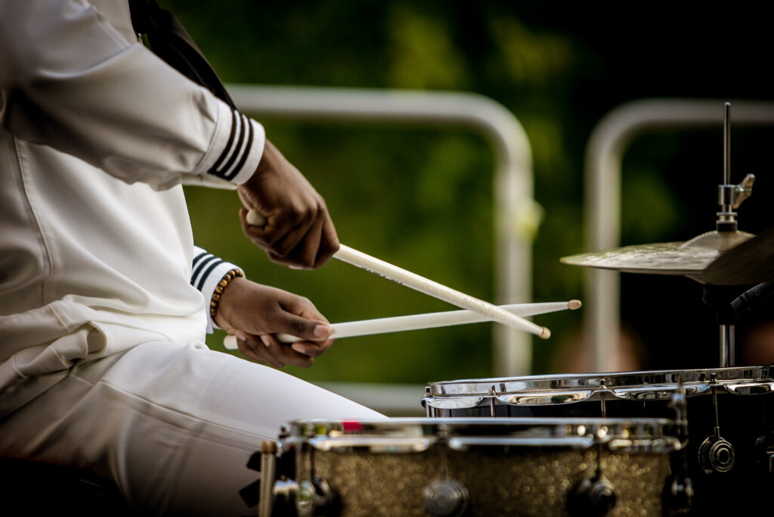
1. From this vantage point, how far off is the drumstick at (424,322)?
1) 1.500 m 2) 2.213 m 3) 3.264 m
1
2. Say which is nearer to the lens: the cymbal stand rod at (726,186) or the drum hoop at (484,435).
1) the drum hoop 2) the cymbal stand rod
1
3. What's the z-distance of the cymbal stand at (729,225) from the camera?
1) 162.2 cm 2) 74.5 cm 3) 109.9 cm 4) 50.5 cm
1
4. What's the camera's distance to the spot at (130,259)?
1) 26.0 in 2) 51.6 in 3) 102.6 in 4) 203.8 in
2
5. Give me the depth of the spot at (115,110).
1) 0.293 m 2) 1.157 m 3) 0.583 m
2
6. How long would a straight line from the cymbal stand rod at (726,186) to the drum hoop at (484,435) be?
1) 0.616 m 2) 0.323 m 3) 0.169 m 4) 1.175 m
1
